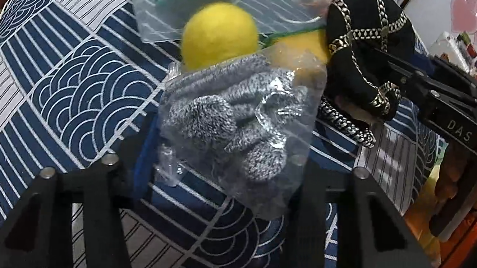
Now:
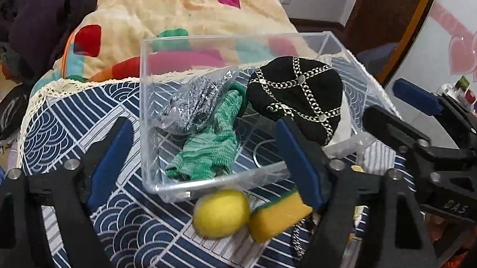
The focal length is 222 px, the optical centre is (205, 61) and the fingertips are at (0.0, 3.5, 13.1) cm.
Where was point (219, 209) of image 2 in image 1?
[216, 16]
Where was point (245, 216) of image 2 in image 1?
[253, 34]
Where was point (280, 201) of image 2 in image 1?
[299, 33]
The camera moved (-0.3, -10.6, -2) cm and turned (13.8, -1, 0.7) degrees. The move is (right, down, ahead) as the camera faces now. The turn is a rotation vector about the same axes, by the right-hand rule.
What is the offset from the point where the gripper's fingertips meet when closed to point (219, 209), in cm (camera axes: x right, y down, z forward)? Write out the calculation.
In image 1: (216, 16)
Lens distortion: too large to triangulate
Depth by eye ≈ 13.8 cm
Right of the camera ≈ 1.1 cm
Down from the camera ≈ 11.0 cm
Offset = (right, down, depth) - fingertips = (1.1, 11.0, 13.8) - (0.0, 3.5, 13.1) = (1.1, 7.5, 0.7) cm
Is that point where the fingertips would close? no
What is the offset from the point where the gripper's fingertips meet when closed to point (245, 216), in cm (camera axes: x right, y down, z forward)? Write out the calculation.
In image 1: (253, 34)
Lens distortion: too large to triangulate
Depth by eye ≈ 14.2 cm
Right of the camera ≈ 3.2 cm
Down from the camera ≈ 12.3 cm
Offset = (right, down, depth) - fingertips = (3.2, 12.3, 14.2) - (0.0, 3.5, 13.1) = (3.2, 8.8, 1.1) cm
Is that point where the fingertips would close? no
